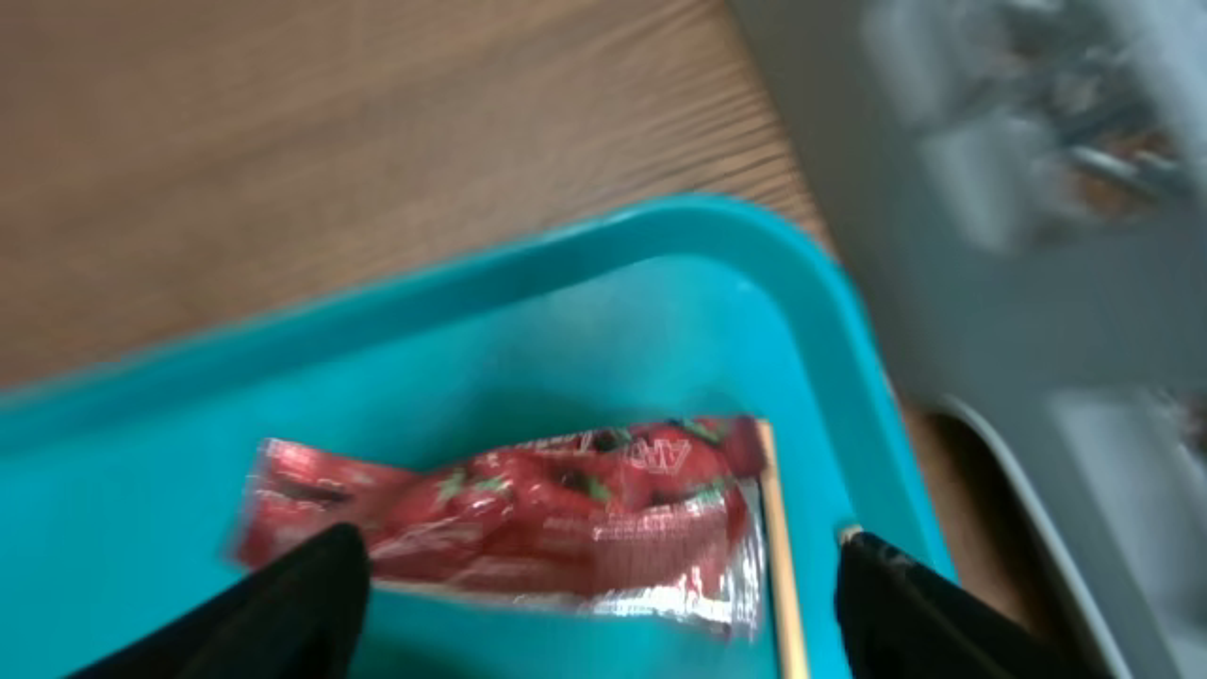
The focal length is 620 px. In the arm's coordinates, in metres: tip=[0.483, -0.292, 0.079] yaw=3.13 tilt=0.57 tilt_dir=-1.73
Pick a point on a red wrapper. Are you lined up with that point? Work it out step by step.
Red wrapper: at (596, 521)
Where the gripper would land: (581, 504)
Gap right in the image: about 0.004 m
Gap up in the image: about -0.005 m
Image right, in the arm's axes = (cos(yaw), sin(yaw)) = (cos(3.13), sin(3.13)) = (-1.000, 0.012)
Image up, in the arm's axes = (-sin(yaw), cos(yaw)) = (-0.012, -1.000)
Move = gap right * image right + gap up * image up = 0.004 * (-1.000, 0.012) + (-0.005) * (-0.012, -1.000) = (-0.004, 0.005) m
Target = tip + move = (0.483, -0.292) + (-0.004, 0.005) = (0.479, -0.287) m
Length of the move = sqrt((-0.004)^2 + 0.005^2) = 0.006 m
Lined up (within 0.02 m)? 0.006 < 0.02, so yes
